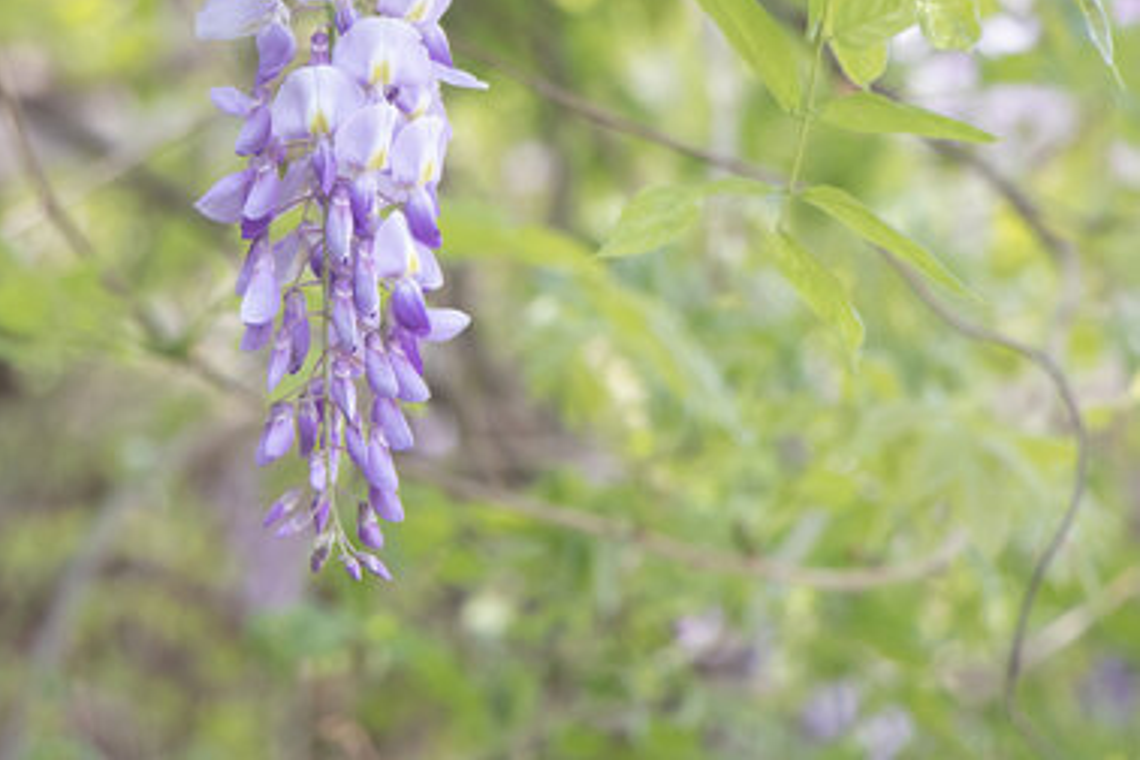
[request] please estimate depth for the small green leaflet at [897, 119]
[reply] 600 millimetres
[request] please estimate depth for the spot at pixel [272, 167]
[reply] 575 millimetres
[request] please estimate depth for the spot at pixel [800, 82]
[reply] 639 millimetres
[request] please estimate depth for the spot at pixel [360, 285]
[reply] 564 millimetres
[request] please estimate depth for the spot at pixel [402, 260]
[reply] 570 millimetres
